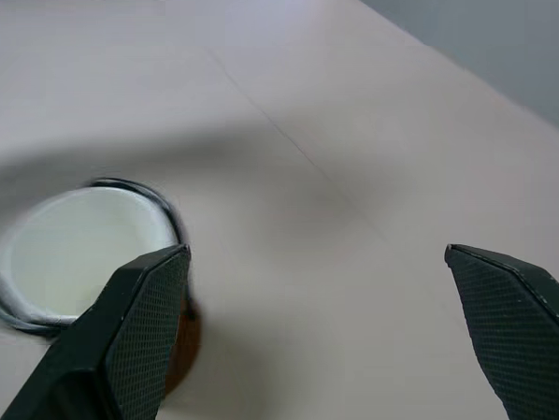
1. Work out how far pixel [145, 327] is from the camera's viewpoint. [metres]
0.072 m
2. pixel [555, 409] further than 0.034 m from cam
yes
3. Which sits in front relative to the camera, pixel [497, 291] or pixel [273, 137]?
pixel [497, 291]
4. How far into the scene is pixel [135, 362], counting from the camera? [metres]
0.067 m
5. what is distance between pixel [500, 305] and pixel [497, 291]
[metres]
0.003 m
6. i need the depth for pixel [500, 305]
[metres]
0.079 m
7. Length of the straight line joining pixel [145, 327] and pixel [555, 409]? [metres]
0.076 m
